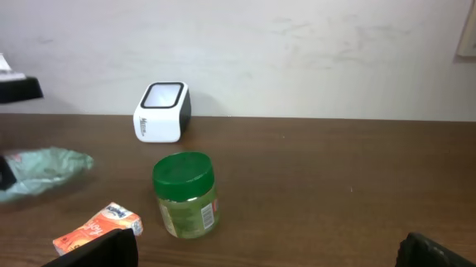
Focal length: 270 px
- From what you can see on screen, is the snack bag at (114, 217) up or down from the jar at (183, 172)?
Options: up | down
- down
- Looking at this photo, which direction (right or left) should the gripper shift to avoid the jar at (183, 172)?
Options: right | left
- right
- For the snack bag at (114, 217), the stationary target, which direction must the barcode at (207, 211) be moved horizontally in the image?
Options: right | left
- left
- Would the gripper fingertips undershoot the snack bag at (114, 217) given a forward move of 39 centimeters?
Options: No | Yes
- No
